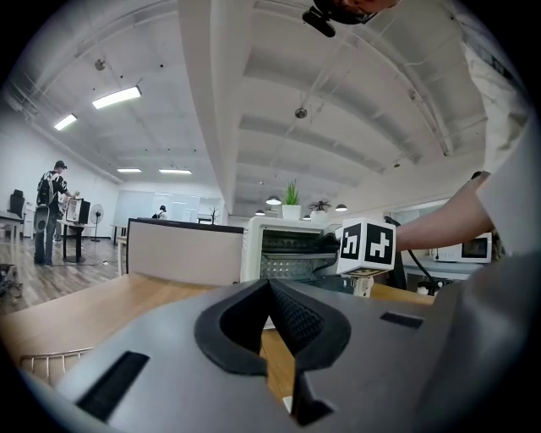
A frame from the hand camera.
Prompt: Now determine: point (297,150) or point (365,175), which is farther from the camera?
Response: Point (365,175)

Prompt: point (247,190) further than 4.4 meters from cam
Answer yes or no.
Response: Yes

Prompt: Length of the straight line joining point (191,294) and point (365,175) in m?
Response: 6.2 meters

